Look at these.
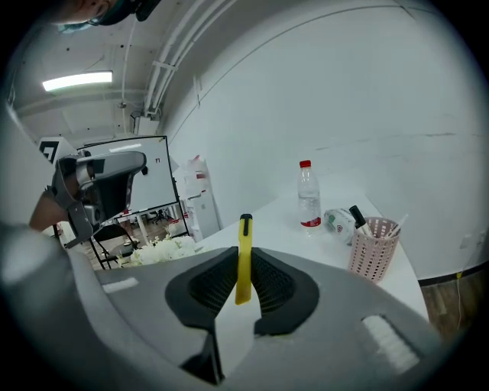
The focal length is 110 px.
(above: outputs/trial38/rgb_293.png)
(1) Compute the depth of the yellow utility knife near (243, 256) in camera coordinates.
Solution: About 10.5 cm from the camera.
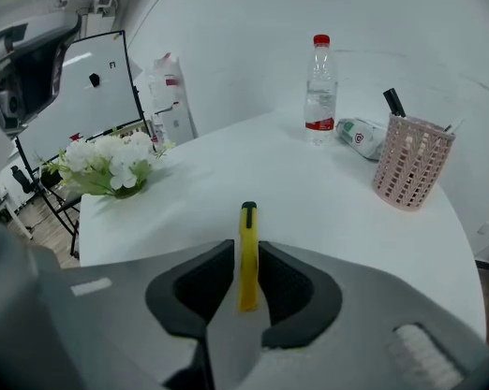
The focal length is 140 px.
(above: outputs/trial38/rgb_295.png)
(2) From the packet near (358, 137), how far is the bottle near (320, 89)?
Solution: I get 12.0 cm.
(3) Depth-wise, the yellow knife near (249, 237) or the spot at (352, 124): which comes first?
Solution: The closer one is the yellow knife near (249, 237).
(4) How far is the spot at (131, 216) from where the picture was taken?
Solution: 17.0 cm from the camera.
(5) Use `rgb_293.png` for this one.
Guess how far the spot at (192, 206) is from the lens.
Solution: 127.1 cm from the camera.
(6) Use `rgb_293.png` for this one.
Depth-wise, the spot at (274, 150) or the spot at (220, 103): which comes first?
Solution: The spot at (274, 150), it seems.
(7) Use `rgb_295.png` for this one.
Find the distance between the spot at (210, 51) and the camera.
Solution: 66.6 cm from the camera.
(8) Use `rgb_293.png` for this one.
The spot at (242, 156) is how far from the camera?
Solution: Somewhere near 100.8 cm.
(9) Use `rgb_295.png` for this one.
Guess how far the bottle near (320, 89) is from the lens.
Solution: Approximately 20.2 cm.
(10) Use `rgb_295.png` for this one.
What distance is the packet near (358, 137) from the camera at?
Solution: I'd say 21.8 cm.
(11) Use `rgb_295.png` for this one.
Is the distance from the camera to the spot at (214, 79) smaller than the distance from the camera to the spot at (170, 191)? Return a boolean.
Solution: False
